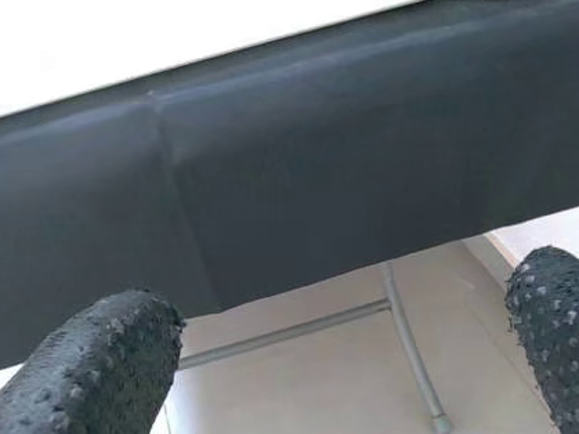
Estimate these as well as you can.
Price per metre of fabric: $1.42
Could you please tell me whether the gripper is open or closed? The gripper is open, with its two fingers spread well apart.
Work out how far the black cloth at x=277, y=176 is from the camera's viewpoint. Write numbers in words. Twenty-six centimetres
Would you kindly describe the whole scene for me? A dark, smooth sheet with a visible crease hangs over the edge of what looks like a table with a white surface. Below it are a thin grey metal frame and a pale tiled floor. Two dark, rough-textured gripper fingers show at the lower left and right edges.
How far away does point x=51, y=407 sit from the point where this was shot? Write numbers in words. Six centimetres
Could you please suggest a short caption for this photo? Dark sheet draped over a table edge
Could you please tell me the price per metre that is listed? $1.42 per metre
